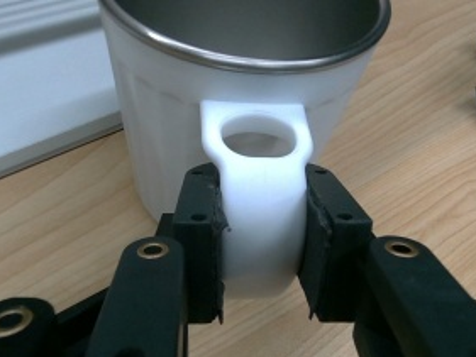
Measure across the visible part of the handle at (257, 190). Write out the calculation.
Physical size ≈ 4.8 cm
Edge pixels: (257, 104), (257, 295)
Apparent size = 295 - 104 = 191 px
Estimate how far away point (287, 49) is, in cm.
8.7
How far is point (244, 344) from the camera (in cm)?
14.8
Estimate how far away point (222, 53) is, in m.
0.082
